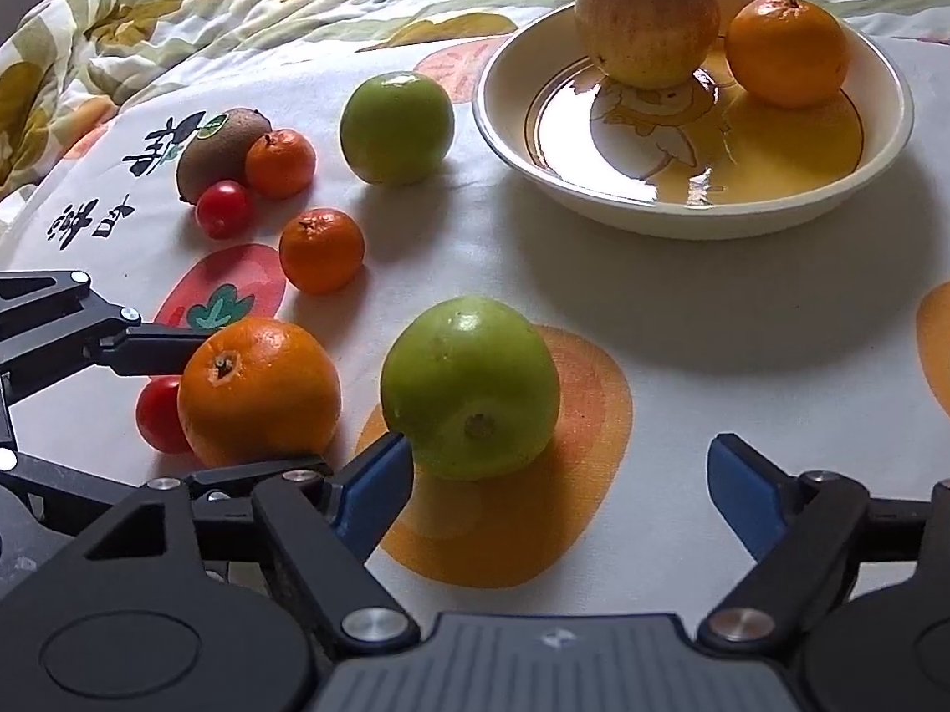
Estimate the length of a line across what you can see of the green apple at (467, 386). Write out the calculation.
Actual size ≈ 5.2 cm
Edge pixels: (415, 319), (528, 463)
Apparent size = √((528 − 415)² + (463 − 319)²) = 183 px
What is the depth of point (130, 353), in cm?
17.4
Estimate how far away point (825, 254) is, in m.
0.227
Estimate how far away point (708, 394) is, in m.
0.198
